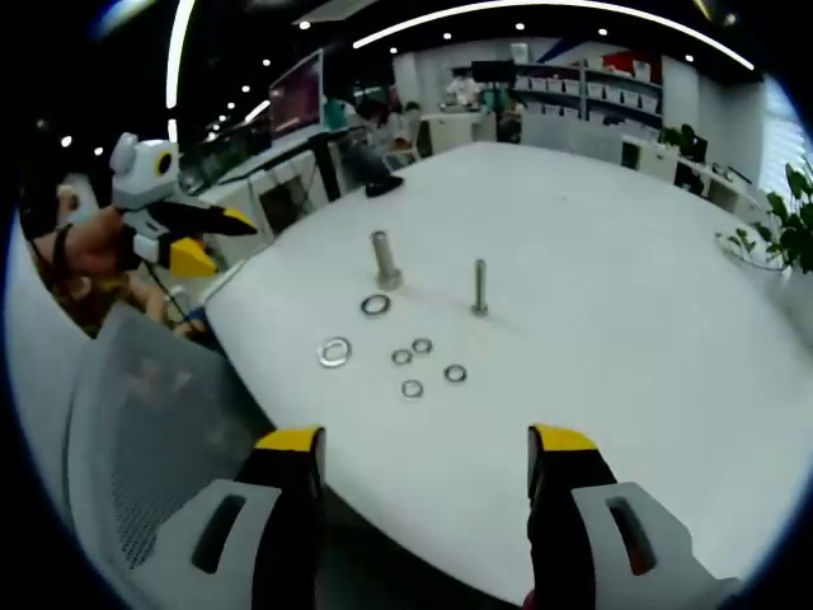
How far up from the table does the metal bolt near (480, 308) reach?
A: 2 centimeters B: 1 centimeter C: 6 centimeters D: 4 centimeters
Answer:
C
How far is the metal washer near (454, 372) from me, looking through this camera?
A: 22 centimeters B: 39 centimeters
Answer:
A
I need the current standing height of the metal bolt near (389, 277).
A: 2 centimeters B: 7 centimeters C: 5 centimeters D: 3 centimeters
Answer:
B
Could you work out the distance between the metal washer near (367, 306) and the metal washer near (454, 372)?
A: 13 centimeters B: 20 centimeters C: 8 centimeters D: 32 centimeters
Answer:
A
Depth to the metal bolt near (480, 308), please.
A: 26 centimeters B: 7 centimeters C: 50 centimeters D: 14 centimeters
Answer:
A
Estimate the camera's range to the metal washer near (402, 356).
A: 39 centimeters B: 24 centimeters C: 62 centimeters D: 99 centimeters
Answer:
B
